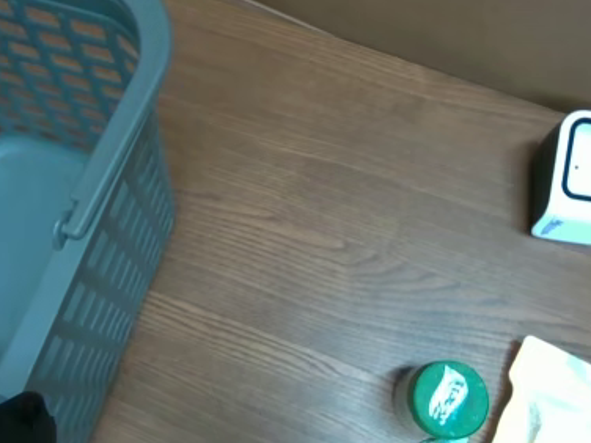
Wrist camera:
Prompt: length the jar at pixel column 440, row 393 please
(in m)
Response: In the real world, the longest dimension of the jar at pixel column 440, row 393 is about 0.087 meters.

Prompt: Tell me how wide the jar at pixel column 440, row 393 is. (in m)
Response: From the image, the width of the jar at pixel column 440, row 393 is estimated at 0.062 meters.

